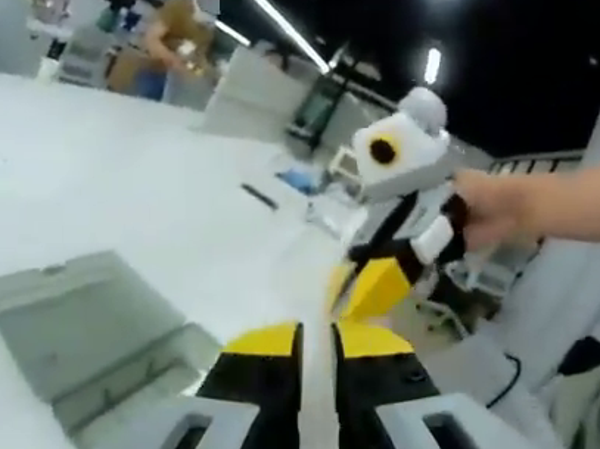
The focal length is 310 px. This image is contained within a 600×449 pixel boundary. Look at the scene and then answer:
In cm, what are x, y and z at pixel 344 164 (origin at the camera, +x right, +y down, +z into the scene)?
(19.6, -26.7, 136.4)

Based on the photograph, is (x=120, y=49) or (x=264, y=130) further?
(x=120, y=49)

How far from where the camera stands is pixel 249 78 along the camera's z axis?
120.7cm

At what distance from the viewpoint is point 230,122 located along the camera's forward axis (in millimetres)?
1277

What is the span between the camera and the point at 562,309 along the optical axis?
1608 millimetres

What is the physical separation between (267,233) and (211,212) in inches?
4.81

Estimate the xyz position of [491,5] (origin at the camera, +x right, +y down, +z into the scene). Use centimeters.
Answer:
(190.8, -211.5, 208.8)

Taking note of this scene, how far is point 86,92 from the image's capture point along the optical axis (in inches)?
32.71

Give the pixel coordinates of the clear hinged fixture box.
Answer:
(99, 339)

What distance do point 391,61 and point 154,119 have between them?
4837mm

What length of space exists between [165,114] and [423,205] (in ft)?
3.920

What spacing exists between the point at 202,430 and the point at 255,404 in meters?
0.015

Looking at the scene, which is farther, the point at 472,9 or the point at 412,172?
the point at 472,9

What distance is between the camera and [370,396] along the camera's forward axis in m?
0.068

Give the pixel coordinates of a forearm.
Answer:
(578, 199)

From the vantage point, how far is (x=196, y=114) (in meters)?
1.467

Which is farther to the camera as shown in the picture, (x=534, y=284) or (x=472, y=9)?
(x=472, y=9)

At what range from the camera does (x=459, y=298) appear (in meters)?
2.469

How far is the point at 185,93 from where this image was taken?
1431mm
